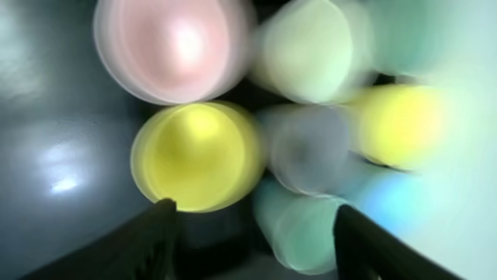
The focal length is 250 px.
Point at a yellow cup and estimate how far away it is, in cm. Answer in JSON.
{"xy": [198, 156], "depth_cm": 17.7}
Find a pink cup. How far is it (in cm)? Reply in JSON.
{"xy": [172, 48], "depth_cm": 15.4}
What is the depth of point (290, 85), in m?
0.183
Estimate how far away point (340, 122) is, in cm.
22.4
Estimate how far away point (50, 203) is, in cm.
21.3
